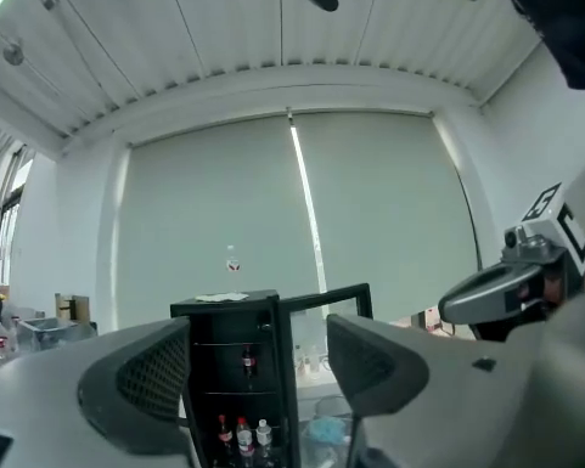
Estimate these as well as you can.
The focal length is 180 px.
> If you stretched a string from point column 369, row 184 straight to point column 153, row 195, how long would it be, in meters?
2.01 m.
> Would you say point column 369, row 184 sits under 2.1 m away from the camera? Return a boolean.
True
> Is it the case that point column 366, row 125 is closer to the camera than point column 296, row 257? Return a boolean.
False
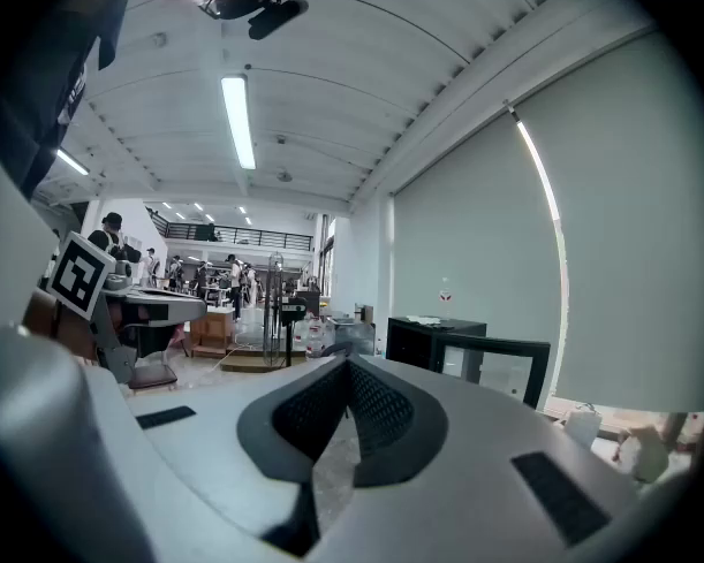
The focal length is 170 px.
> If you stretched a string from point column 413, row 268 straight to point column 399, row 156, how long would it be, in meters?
1.42 m.
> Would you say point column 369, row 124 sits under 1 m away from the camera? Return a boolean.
False
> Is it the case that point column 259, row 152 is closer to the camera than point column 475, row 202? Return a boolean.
False
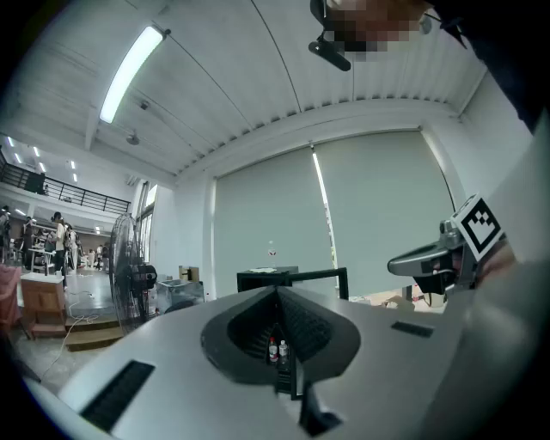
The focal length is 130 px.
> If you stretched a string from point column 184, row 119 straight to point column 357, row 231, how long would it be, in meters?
2.81 m.
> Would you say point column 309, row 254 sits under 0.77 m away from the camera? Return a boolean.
False
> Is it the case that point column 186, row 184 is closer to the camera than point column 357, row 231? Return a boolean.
False
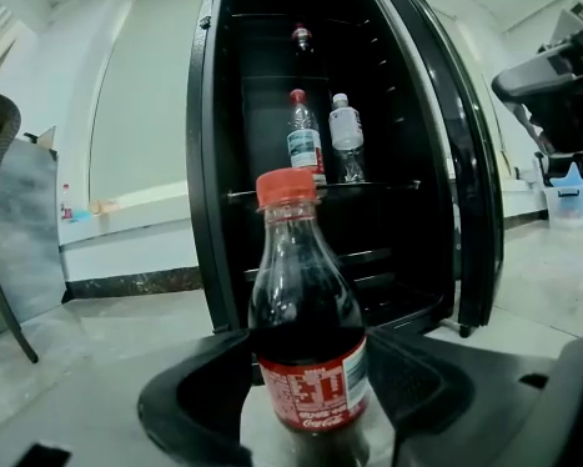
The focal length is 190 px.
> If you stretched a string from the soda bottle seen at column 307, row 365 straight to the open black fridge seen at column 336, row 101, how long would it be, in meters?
0.45 m.
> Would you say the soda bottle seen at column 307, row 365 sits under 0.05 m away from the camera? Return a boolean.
False
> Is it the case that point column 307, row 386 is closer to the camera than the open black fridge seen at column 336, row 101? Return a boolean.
True
